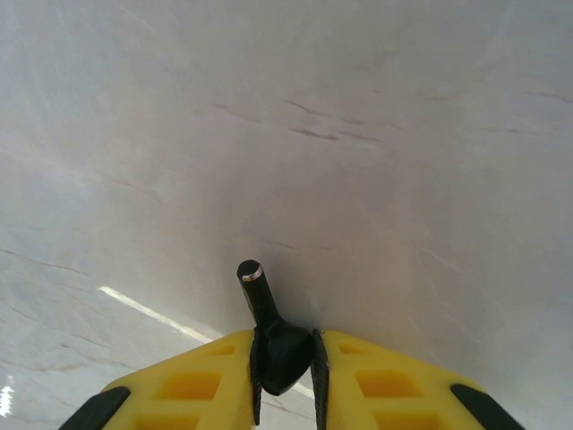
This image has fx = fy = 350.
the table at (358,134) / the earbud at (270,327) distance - 50 millimeters
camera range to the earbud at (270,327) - 87 millimeters
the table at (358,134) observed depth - 71 millimeters
